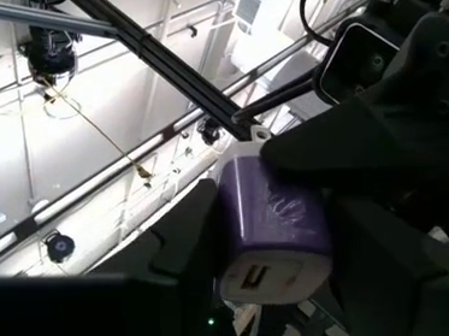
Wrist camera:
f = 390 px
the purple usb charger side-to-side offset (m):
left: 0.003
